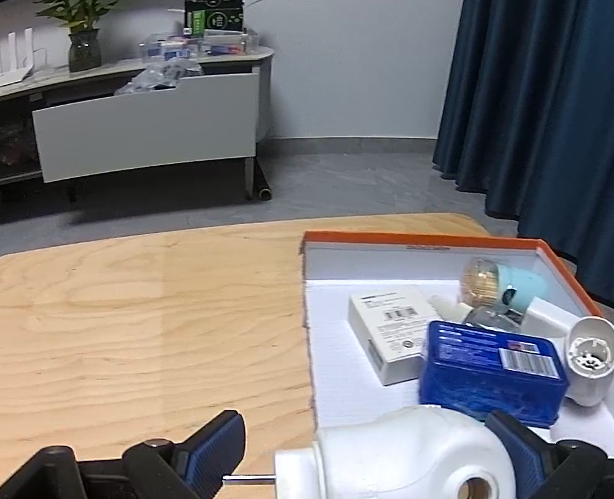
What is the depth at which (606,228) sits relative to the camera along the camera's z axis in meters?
1.000

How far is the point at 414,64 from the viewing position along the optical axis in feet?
5.517

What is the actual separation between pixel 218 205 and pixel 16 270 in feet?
3.221

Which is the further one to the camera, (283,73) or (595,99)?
(283,73)

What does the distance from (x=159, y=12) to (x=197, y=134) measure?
0.599 m

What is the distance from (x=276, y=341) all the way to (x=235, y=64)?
1.044 meters

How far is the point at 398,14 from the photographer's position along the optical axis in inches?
61.23

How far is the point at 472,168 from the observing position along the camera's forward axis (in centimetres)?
152.9

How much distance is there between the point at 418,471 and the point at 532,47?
1378 mm

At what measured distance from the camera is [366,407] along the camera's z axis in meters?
0.289

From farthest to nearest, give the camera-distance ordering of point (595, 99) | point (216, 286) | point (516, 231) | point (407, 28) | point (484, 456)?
point (407, 28) > point (516, 231) > point (595, 99) > point (216, 286) > point (484, 456)

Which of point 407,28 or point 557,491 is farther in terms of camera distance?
point 407,28

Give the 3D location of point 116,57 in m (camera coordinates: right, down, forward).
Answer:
(-0.669, -0.676, 1.423)

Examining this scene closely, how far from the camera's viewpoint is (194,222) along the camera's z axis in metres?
1.303

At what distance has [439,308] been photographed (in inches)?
13.70

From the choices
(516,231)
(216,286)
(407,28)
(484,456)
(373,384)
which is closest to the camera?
(484,456)

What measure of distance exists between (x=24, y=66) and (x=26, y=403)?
1457mm

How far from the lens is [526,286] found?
34.7 centimetres

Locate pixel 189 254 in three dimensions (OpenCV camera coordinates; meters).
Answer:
(-0.116, 0.003, 0.450)

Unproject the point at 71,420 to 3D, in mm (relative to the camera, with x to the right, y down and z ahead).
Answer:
(-164, 109, 272)

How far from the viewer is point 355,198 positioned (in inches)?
58.44

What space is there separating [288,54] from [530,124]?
862mm

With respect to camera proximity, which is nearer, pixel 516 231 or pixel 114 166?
pixel 114 166
